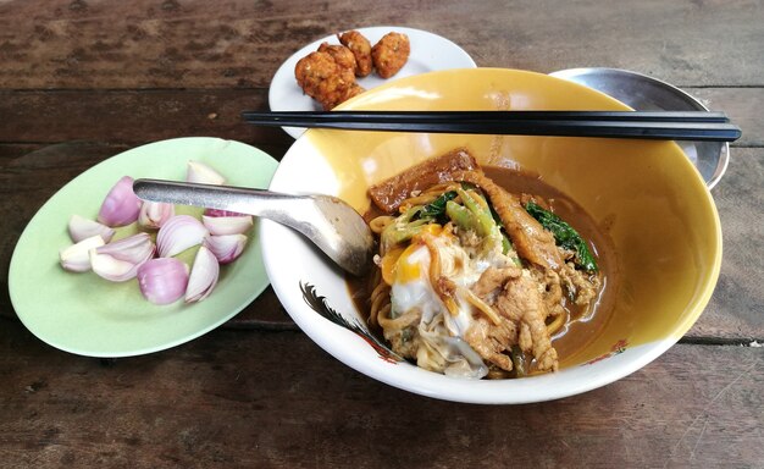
(1) What's the camera depth reading for the black chopstick at [520, 122]?
Solution: 340 millimetres
(2) Depth to the metal spoon, please.
Solution: 310 millimetres
(3) what's the real distance the metal spoon at [284, 211] to the black chopstick at [520, 122]
Solution: 120 millimetres
(4) Quick one: depth of the white plate at [415, 65]?
Solution: 520 millimetres
(5) What depth would a depth sensor at the camera report for the green plate at [123, 303]?
Solution: 383 millimetres
(6) Work out how far the spot at pixel [48, 39] is from the camera's viewpoint.
Solution: 593 millimetres
(7) how far away is the stainless steel tray from the camera in this shot
Solution: 467 millimetres
(8) So is the spot at pixel [278, 345] further from the camera than 170 millimetres, would you say? Yes or no?
Solution: yes
